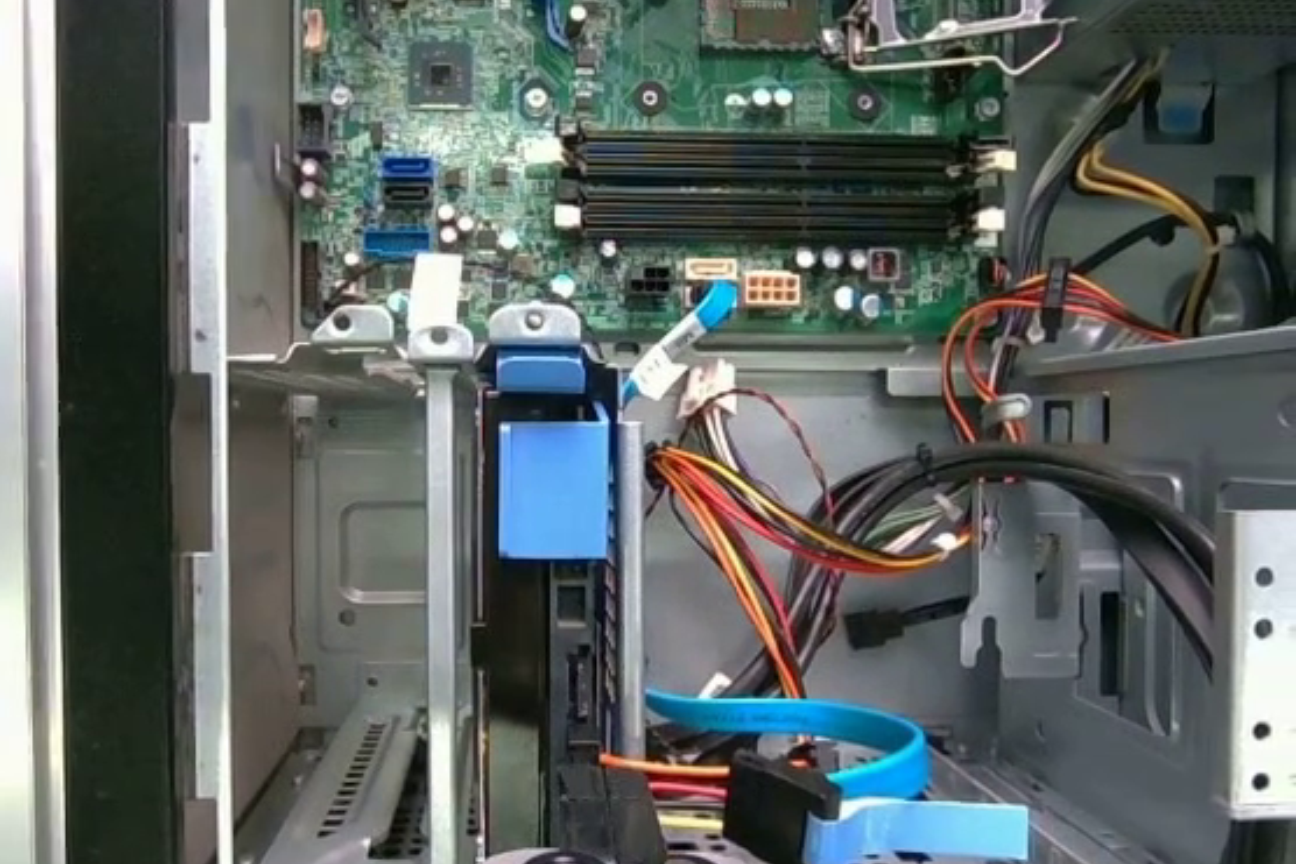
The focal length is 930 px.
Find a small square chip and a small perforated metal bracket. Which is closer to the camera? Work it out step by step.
Small square chip: pixel (439, 82), depth ≈ 31.4 cm
Small perforated metal bracket: pixel (1257, 541), depth ≈ 17.8 cm
Compare the depths: 17.8 < 31.4
Closer: small perforated metal bracket
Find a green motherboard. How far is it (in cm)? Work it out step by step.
Position in the image: (511, 40)
Edges: (299, 108), (1003, 108)
Size in pixels = 1003 − 299 = 704 px
Actual size ≈ 24.3 cm
Depth = focal length × actual size / size in pixels = 930 × 24.3 / 704 = 32.1 cm
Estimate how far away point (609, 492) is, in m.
0.18
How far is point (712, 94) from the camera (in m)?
0.32
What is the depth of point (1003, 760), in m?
0.33
